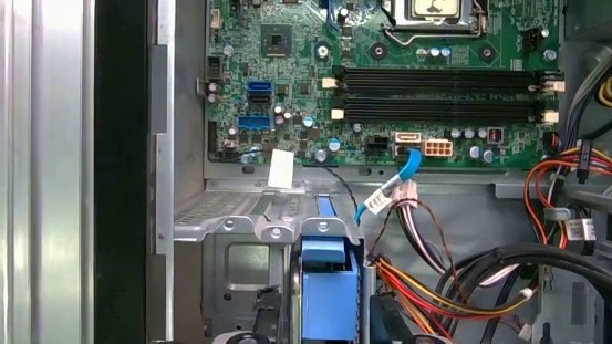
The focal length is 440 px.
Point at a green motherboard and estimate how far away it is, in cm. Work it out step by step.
Position in the image: (385, 11)
Endpoints: (210, 15), (558, 21)
Apparent span = sqrt((558 - 210)**2 + (21 - 15)**2) = 348 px
Real span ~ 24.4 cm
Depth = focal length * real span / apparent span = 440 * 24.4 / 348 = 30.9 cm
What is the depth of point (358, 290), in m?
0.172
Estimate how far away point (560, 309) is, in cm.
26.4
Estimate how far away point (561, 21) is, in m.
0.310
